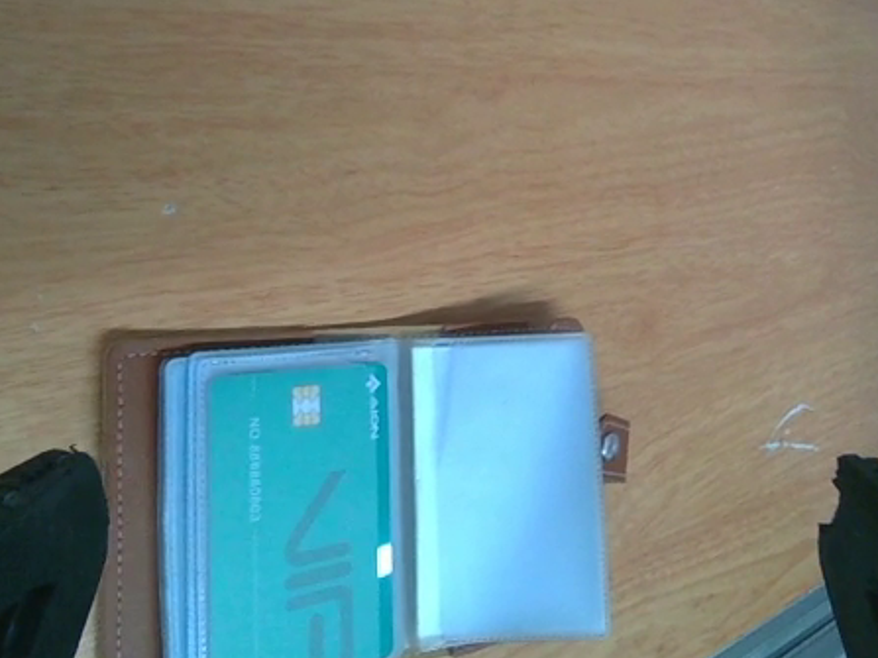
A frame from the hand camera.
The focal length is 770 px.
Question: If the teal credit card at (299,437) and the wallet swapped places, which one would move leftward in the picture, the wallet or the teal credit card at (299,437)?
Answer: The wallet.

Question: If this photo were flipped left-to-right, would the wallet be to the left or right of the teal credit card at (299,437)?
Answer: Left.

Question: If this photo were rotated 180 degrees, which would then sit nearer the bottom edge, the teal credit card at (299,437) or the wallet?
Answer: The teal credit card.

